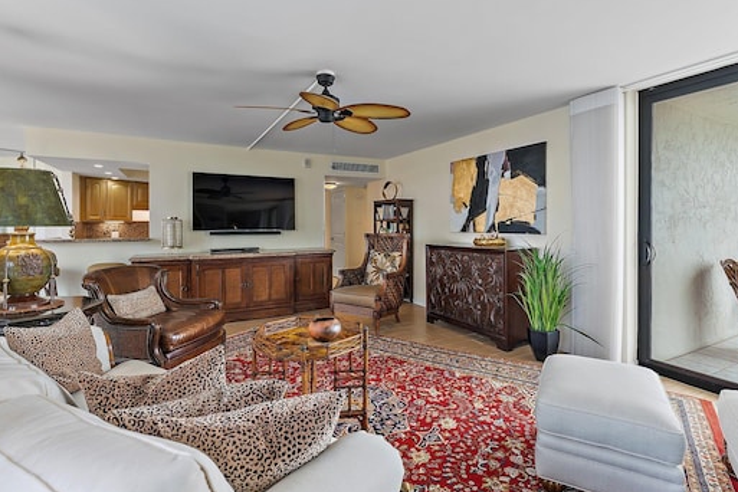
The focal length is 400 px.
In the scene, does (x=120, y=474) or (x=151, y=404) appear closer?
(x=120, y=474)

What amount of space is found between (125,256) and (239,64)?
10.9 feet

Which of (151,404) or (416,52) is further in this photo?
(416,52)

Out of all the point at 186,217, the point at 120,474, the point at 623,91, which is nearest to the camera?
the point at 120,474

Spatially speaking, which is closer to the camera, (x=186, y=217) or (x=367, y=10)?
(x=367, y=10)

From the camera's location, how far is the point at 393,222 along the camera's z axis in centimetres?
607

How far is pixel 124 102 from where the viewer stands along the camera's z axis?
11.5ft

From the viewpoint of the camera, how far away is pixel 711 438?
2197 mm

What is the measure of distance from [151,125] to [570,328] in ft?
15.3

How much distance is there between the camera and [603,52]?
245cm

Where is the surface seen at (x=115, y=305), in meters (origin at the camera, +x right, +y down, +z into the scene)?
(-1.88, 0.44, 3.03)

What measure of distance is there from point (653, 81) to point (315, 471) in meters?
3.47

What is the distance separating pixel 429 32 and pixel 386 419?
2.28m

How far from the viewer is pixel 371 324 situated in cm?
443

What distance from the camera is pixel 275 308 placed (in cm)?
524

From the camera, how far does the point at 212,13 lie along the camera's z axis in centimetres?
204

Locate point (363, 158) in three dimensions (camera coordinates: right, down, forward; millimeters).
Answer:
(-84, -1390, 6227)

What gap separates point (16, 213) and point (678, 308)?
14.6ft

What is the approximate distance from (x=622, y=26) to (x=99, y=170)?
6.12 metres

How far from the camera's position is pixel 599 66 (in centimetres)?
268

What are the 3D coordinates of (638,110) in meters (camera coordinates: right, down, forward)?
(2.22, -1.12, 3.16)

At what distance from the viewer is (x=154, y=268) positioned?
3.59m

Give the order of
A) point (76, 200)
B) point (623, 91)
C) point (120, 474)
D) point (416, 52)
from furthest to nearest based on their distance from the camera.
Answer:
1. point (76, 200)
2. point (623, 91)
3. point (416, 52)
4. point (120, 474)
